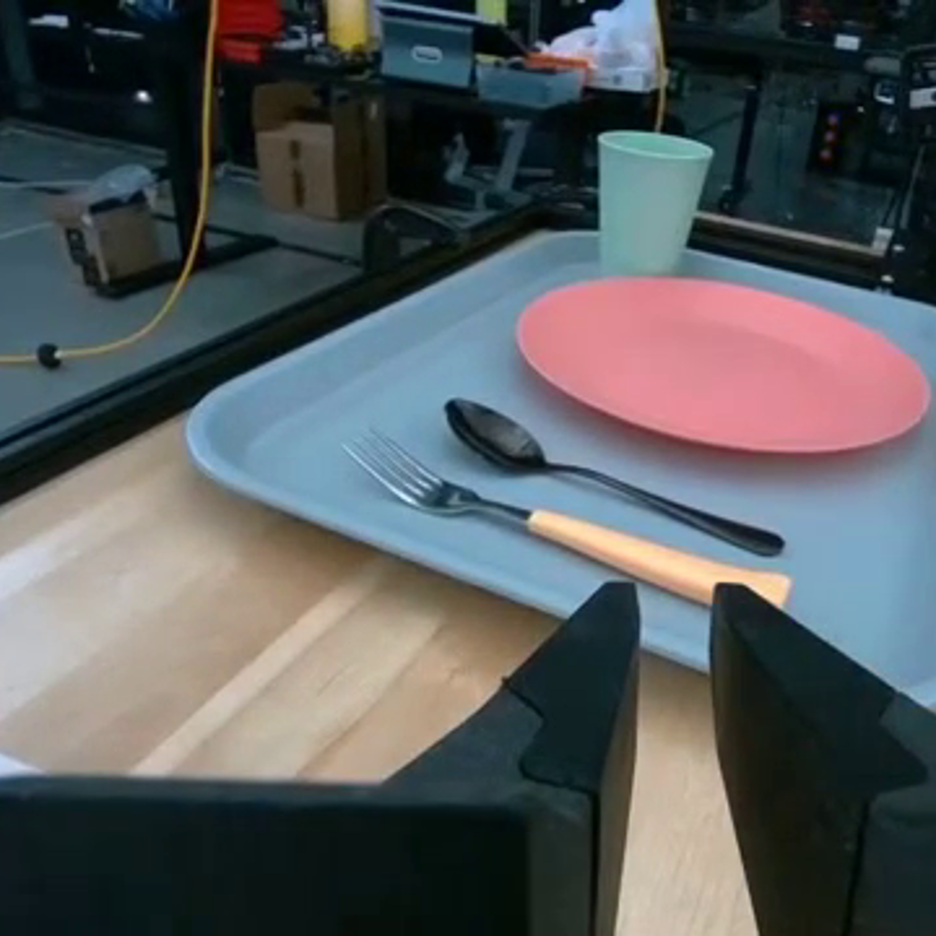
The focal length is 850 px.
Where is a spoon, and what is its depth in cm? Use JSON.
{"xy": [479, 427], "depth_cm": 42.1}
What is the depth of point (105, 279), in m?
2.780
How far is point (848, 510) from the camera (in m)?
0.420
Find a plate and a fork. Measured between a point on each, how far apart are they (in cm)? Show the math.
Plate: at (718, 362), depth ≈ 54.1 cm
Fork: at (666, 568), depth ≈ 35.1 cm
Gap across the image ≈ 12.2 cm
Depth gap = 54.1 - 35.1 = 19.0 cm
Straight-line distance = √(gap across the image² + depth gap²) = √(12.2² + 19.0²) = 22.6 cm
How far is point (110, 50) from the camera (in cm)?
266.6
